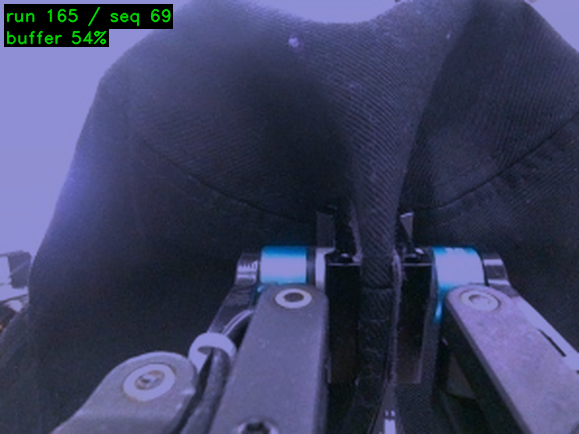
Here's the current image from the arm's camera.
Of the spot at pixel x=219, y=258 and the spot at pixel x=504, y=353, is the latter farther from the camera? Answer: no
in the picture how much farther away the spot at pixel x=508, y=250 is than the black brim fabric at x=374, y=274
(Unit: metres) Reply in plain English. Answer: My estimate is 0.021 m.
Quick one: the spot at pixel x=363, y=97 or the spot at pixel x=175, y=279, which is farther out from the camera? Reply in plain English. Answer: I think the spot at pixel x=175, y=279.
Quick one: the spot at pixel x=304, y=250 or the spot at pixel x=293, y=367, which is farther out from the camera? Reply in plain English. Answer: The spot at pixel x=304, y=250, by depth.
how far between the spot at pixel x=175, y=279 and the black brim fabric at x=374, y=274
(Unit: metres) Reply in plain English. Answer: ~0.054 m
